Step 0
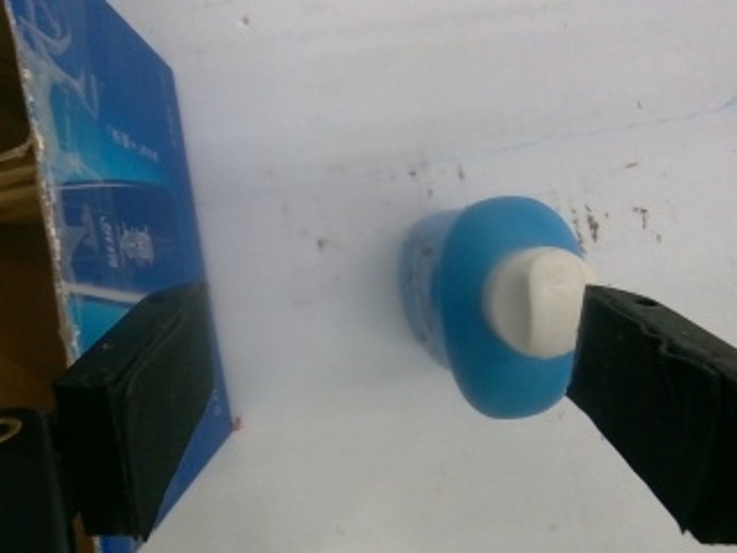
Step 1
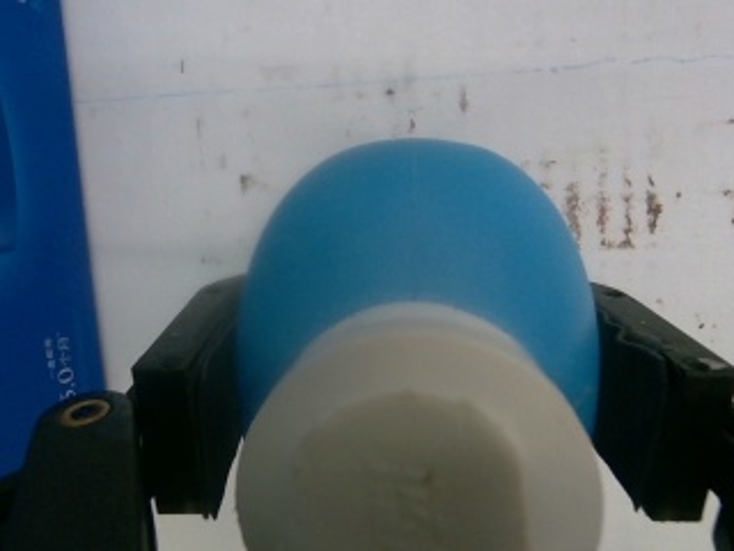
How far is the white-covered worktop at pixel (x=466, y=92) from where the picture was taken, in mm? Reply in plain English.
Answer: 215 millimetres, roughly.
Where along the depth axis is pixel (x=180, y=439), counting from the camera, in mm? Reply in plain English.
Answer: I'd say 71 millimetres.
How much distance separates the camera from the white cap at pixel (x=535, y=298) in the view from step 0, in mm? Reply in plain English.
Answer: 140 millimetres or so.
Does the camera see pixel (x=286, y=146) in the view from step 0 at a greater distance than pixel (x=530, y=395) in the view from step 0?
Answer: Yes.
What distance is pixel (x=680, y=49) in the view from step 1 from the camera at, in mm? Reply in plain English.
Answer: Roughly 206 millimetres.
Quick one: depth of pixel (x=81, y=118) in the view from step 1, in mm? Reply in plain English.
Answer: 227 millimetres.
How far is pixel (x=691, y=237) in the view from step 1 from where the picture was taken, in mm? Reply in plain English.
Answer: 219 millimetres, roughly.
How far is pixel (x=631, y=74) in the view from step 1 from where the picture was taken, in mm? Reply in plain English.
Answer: 209 millimetres, roughly.
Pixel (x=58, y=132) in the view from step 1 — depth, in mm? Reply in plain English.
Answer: Roughly 215 millimetres from the viewpoint.
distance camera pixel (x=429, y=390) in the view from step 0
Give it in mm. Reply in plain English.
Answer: I'd say 341 millimetres.
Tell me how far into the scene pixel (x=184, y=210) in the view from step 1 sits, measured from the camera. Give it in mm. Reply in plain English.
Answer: 232 millimetres, roughly.
